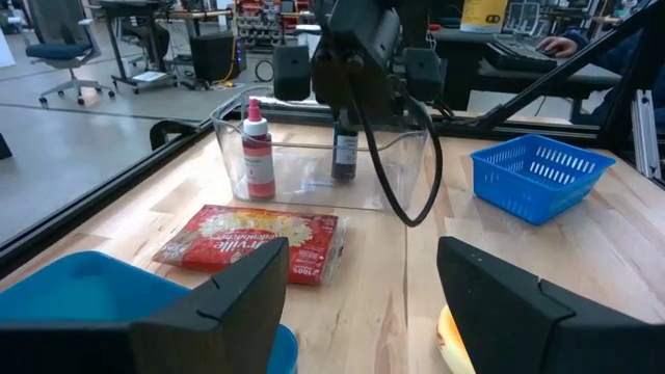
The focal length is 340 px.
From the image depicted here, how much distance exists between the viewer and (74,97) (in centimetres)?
375.0

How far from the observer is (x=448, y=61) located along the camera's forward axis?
36.15 inches

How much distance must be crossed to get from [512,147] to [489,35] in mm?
551

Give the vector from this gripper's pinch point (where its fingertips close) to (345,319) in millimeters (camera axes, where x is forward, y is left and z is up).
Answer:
(162, 2, -86)

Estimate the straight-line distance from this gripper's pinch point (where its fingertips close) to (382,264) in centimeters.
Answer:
22.9

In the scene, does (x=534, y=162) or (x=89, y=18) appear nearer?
(x=534, y=162)

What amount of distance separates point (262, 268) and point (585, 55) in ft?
2.184

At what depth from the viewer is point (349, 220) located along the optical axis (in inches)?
15.44

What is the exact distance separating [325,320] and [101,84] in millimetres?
4790

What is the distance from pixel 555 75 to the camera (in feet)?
1.846

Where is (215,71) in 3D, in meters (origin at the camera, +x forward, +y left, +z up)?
(4.199, 1.503, 1.491)

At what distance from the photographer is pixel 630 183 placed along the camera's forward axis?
487 millimetres

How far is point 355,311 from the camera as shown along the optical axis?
280mm

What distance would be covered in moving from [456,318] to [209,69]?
181.12 inches

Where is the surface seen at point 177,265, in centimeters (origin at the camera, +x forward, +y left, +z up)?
(30.8, 14.6, -6.9)

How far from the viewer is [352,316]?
0.275 meters

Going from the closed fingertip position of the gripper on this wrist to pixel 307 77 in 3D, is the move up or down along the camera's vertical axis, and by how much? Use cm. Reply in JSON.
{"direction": "up", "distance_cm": 13.6}

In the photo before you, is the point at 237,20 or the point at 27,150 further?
the point at 237,20

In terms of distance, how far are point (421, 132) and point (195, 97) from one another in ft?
13.176

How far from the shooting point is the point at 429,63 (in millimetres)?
370

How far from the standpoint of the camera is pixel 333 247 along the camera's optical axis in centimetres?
33.2

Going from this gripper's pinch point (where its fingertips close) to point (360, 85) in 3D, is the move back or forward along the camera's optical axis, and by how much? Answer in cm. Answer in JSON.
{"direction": "forward", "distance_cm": 14.3}

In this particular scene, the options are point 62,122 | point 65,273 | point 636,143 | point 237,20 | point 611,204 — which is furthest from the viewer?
point 237,20

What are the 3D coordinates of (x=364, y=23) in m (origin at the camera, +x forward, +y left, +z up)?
(0.229, -0.020, 0.114)

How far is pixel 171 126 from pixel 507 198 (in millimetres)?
522

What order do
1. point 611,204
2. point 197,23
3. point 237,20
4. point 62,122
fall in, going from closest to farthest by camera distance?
point 611,204 < point 62,122 < point 197,23 < point 237,20
